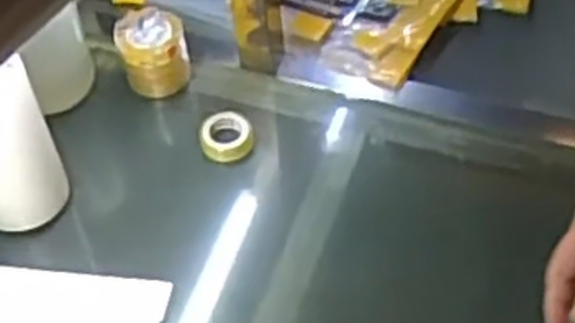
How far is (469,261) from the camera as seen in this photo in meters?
0.706

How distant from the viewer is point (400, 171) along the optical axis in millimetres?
763

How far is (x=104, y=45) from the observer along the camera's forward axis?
0.862 meters

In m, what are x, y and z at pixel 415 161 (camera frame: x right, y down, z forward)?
(0.100, 0.000, 0.767)

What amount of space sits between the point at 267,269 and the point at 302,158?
0.357 ft

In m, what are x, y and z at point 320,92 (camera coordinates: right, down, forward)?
(0.027, -0.057, 0.818)

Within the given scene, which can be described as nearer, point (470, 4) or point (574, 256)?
point (574, 256)

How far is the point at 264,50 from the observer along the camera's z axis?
2.650ft

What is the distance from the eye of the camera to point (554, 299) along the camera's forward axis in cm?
62.4

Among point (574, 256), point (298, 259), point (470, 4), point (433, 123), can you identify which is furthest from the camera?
point (470, 4)

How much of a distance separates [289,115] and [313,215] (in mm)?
103

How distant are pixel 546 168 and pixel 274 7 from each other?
273mm

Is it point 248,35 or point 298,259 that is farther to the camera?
point 248,35

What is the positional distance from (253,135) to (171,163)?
4.50 inches

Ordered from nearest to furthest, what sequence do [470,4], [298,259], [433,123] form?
[298,259] < [433,123] < [470,4]

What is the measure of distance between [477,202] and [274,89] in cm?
19.4

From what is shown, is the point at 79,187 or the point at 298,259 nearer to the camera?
the point at 298,259

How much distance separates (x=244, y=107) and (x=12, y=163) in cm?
18.7

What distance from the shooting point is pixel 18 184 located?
72.7 cm

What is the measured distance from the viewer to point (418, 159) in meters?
0.767

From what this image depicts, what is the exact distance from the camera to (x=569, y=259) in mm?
613

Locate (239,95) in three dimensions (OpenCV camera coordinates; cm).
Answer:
(-3.8, -5.4, 81.7)

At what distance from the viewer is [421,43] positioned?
0.830 meters
